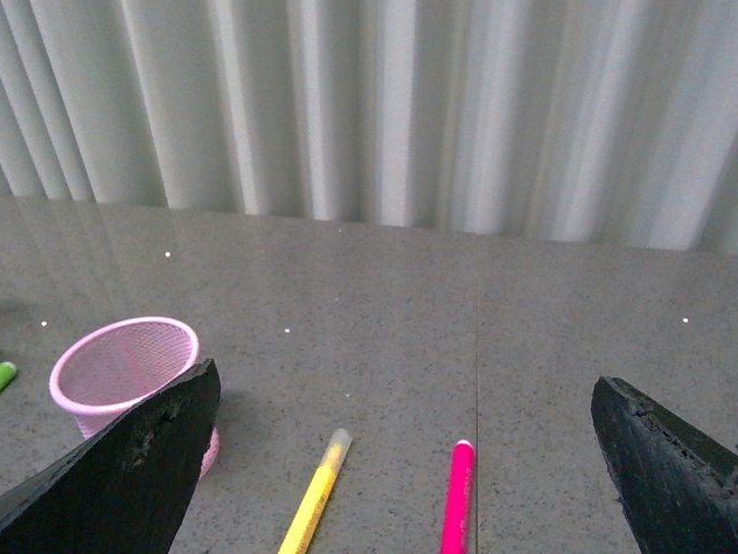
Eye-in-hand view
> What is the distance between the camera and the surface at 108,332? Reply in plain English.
That's 33.1 cm.
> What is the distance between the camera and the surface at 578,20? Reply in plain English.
That's 55.3 cm.
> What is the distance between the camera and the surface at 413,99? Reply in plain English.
That's 61.5 cm.
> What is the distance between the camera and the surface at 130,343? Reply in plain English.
That's 33.9 cm.
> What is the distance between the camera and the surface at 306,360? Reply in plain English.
That's 44.2 cm.
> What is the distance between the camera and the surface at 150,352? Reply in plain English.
That's 34.9 cm.
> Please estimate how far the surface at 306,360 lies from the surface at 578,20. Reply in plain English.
The distance is about 50.7 cm.
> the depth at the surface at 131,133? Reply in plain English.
Close to 74.2 cm.
